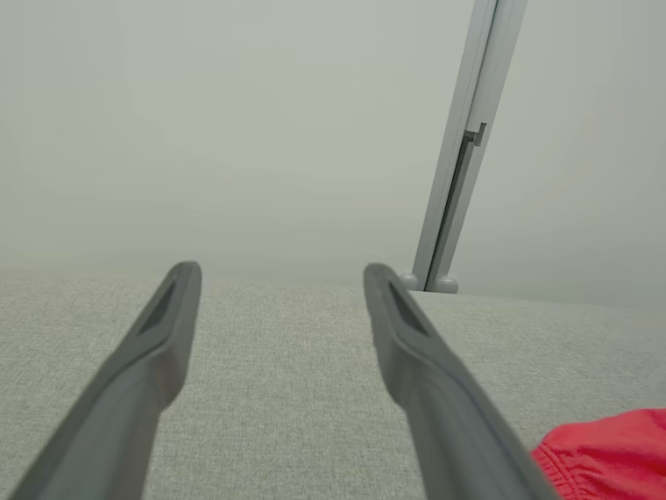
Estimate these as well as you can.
In this picture, how far from the camera is the surface at (630, 417)? Say it as you would aloud.
Twenty-seven centimetres.
Which is closer to where the photo was taken from, the surface at (343, 74) or the surface at (215, 406)?
The surface at (215, 406).
Straight-line distance, the surface at (343, 74) to the surface at (215, 406)? Say it as you would aloud.
Fifty centimetres.
what depth is the surface at (525, 412) at
Say it as you would aloud.
Thirty centimetres.
